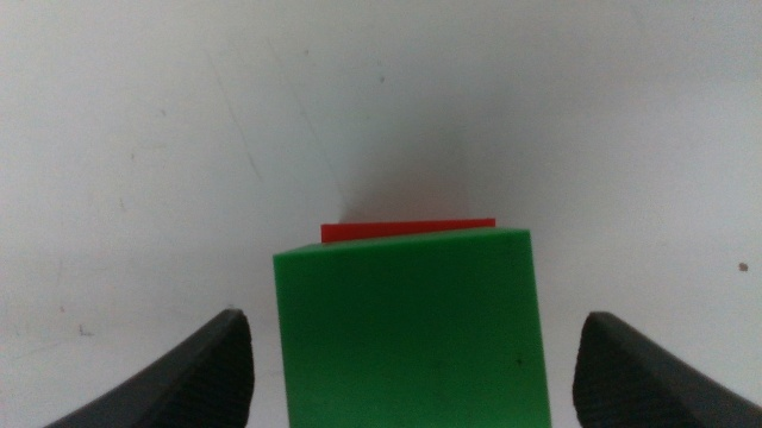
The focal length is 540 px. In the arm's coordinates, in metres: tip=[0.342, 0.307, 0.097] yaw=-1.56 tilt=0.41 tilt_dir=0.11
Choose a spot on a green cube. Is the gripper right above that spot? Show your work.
Green cube: pixel (411, 327)
Spot straight below the gripper: (411, 356)
Error right in the picture ≈ 0.000 m
Error up in the picture ≈ 0.007 m
Picture right, in the arm's axes = (cos(yaw), sin(yaw)) = (cos(-1.56), sin(-1.56)) = (0.011, -1.000)
Picture up, in the arm's axes = (-sin(yaw), cos(yaw)) = (1.000, 0.011)
Move = error right × picture right + error up × picture up = 0.000 × (0.011, -1.000) + 0.007 × (1.000, 0.011) = (0.007, 0.000) m
Target = tip + move = (0.342, 0.307) + (0.007, 0.000) = (0.349, 0.307) m
Length of the move = √(0.007² + 0.000²) = 0.007 m
Lined up (within 0.02 m)? 0.007 < 0.02, so yes
